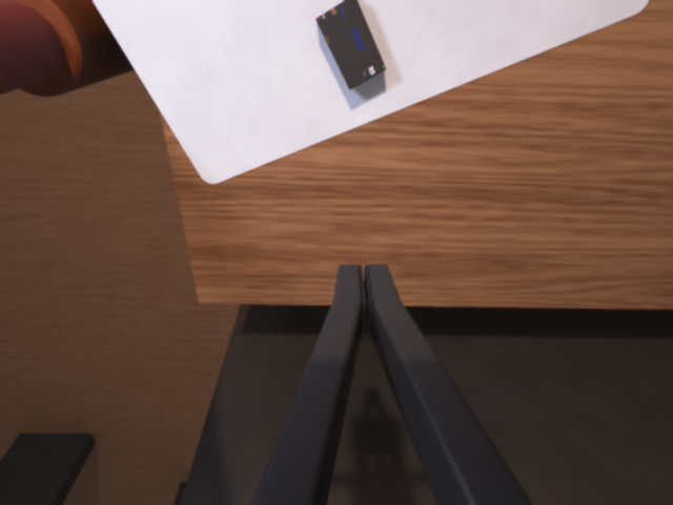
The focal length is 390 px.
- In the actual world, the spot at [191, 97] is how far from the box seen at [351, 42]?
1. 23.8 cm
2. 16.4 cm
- 2
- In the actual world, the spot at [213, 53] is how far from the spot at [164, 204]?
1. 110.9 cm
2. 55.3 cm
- 1
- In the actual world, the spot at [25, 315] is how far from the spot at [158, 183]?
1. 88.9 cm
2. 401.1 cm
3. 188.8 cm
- 1
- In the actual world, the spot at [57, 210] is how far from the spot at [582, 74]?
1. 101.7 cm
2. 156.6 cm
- 2
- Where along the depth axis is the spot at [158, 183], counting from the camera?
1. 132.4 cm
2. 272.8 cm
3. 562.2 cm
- 1
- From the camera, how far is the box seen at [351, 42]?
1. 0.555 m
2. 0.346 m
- 2
